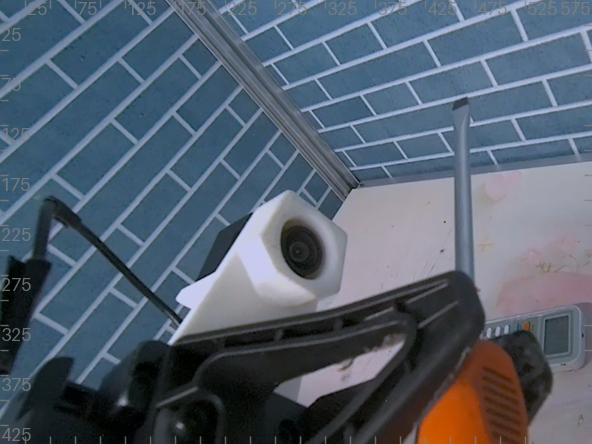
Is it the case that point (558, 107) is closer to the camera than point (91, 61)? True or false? True.
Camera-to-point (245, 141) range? Around 0.824 meters.
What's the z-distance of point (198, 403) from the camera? Around 0.115 meters.
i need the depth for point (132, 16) Around 0.753 meters.
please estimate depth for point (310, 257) Around 0.167 meters.
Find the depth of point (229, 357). Around 0.117 meters.
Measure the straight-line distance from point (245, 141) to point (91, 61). Around 0.202 meters.
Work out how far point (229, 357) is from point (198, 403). Around 0.010 meters.
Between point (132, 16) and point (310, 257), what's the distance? Around 0.668 meters.
